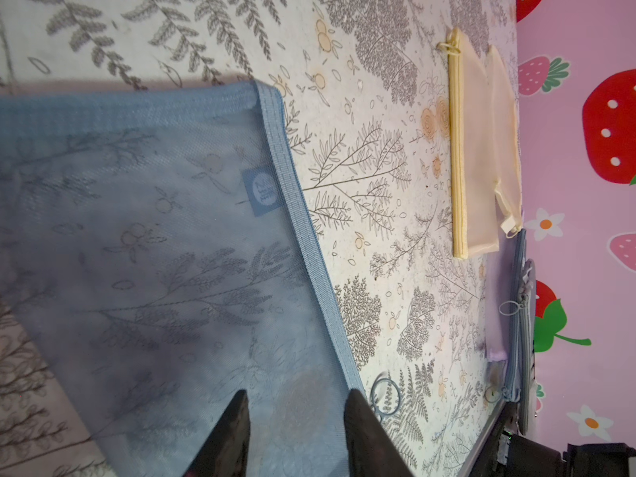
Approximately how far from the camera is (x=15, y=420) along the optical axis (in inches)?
2.79

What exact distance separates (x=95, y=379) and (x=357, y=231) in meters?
0.152

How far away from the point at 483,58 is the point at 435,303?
0.334 meters

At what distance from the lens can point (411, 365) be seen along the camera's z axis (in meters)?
0.232

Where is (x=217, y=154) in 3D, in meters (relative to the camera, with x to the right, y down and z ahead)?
(-0.045, -0.035, 0.117)

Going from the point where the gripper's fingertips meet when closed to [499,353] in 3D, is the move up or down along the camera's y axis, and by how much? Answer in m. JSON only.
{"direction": "down", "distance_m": 0.084}

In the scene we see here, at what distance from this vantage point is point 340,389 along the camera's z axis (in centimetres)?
16.7

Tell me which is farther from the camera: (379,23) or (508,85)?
(508,85)

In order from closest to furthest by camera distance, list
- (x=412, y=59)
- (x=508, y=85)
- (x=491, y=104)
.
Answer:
(x=412, y=59) → (x=491, y=104) → (x=508, y=85)

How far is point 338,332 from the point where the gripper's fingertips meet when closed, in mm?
63

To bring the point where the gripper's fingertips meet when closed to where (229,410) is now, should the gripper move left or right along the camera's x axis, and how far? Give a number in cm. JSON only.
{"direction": "left", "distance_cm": 2.2}

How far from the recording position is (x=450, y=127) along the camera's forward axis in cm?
30.3

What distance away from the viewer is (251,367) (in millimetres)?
124

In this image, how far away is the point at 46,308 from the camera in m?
0.077

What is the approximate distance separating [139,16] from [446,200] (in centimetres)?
28.3

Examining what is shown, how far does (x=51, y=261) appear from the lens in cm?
7.8

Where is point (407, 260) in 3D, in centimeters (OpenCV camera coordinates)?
(7.5, 1.9, 23.2)

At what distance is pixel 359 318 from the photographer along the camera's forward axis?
18.4cm

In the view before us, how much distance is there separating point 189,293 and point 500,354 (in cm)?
39.0

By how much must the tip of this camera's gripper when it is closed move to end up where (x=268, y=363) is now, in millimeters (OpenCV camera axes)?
(-19, 5, 37)

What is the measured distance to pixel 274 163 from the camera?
135 millimetres

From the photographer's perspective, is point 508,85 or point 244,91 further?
point 508,85

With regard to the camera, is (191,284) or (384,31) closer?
(191,284)

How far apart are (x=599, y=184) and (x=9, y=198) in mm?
743

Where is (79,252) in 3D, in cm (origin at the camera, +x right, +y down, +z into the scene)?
(-7.9, 0.4, 8.3)

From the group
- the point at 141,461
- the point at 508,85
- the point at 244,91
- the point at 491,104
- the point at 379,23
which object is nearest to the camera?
the point at 141,461
